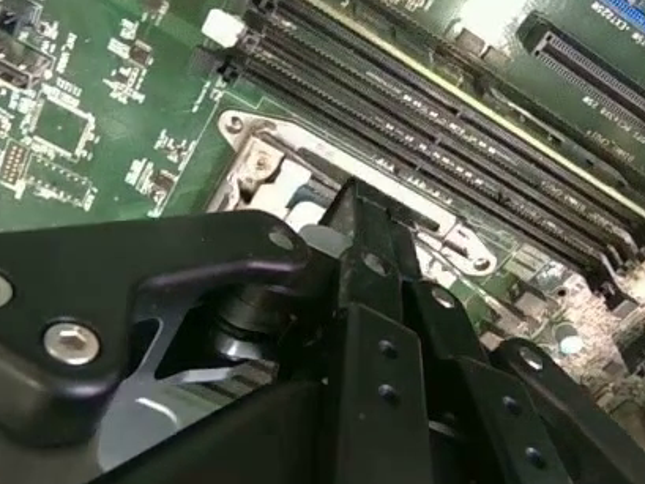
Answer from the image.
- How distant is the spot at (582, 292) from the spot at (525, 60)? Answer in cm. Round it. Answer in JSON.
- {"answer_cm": 9}
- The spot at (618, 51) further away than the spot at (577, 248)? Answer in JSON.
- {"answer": false}
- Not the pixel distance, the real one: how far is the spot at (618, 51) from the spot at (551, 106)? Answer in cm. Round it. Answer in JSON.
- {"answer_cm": 2}
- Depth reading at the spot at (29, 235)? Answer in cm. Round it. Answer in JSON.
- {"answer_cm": 8}
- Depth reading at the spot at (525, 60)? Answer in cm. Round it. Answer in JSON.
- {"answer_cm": 18}
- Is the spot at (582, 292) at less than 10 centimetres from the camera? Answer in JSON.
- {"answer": false}
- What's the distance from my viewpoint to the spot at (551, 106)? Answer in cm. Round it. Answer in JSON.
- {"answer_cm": 18}
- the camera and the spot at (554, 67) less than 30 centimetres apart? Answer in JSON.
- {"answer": true}
